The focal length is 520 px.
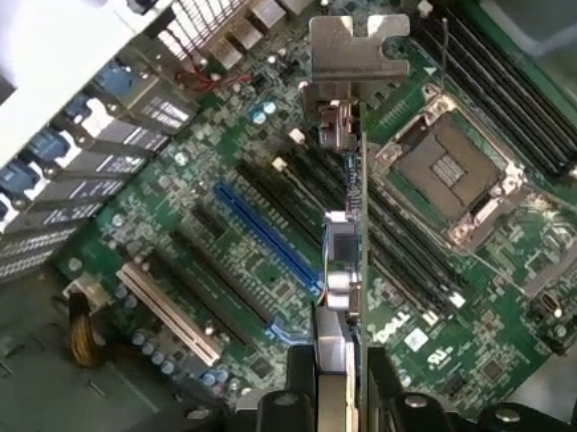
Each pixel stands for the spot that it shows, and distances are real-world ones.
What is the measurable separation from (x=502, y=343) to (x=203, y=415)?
0.984 feet

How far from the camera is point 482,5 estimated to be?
0.34 meters

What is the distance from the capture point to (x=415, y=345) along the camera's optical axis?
0.35 m

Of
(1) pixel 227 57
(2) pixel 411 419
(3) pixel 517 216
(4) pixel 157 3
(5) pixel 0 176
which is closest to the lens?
(2) pixel 411 419

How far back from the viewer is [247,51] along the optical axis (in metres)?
0.33

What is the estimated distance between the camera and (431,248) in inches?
13.53

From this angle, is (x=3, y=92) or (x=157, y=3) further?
(x=3, y=92)

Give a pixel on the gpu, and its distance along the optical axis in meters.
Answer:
(342,263), 0.145 meters

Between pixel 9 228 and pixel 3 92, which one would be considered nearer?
pixel 9 228

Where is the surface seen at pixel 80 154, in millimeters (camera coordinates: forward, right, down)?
(239, -95, -28)

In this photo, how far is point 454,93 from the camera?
0.34m

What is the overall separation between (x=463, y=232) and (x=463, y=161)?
4.7cm

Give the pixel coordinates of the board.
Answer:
(195,183)

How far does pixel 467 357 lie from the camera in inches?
13.84

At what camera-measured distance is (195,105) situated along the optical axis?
1.063 ft

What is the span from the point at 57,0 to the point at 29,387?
251 millimetres

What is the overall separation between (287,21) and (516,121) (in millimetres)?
163

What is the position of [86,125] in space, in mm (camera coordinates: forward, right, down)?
(237, -91, -41)

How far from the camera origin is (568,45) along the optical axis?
0.30 meters
